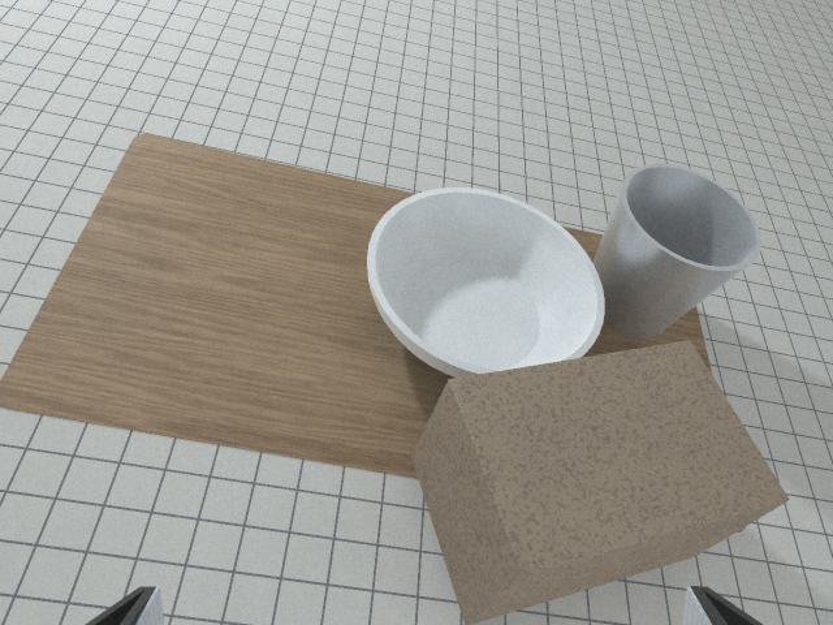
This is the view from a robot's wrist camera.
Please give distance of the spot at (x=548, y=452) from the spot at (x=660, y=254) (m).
Approximately 0.144 m

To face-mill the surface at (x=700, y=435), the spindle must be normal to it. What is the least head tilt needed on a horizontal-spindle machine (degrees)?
Approximately 90 degrees

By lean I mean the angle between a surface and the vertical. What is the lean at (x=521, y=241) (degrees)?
Approximately 34 degrees

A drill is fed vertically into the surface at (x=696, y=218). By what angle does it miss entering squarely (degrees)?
Approximately 81 degrees

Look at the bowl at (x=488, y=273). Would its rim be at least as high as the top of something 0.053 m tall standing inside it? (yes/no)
No

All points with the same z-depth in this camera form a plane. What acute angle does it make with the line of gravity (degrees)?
Approximately 51 degrees

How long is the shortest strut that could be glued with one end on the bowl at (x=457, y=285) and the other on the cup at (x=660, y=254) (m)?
Approximately 0.011 m

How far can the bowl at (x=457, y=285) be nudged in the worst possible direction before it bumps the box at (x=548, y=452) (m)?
Approximately 0.011 m

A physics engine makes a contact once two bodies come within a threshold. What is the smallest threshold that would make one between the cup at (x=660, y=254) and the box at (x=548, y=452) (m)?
Approximately 0.048 m

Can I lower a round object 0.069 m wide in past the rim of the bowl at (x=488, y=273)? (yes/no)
Yes

